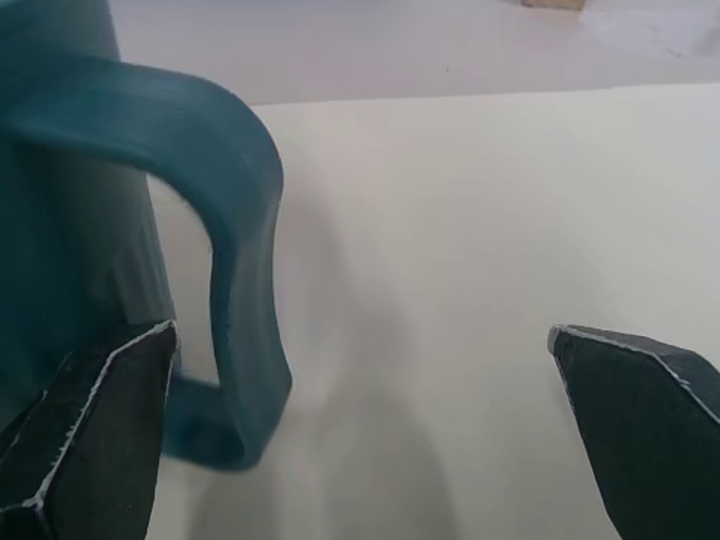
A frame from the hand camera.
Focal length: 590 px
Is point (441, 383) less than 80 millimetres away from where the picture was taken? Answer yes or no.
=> no
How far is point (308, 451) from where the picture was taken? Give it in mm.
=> approx. 123 millimetres
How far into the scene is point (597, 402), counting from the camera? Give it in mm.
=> approx. 90 millimetres
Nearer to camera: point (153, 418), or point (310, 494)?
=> point (153, 418)
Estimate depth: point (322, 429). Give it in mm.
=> approx. 127 millimetres
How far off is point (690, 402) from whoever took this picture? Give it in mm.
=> approx. 70 millimetres
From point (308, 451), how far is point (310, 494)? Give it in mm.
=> approx. 9 millimetres
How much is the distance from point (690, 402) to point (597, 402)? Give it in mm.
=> approx. 20 millimetres
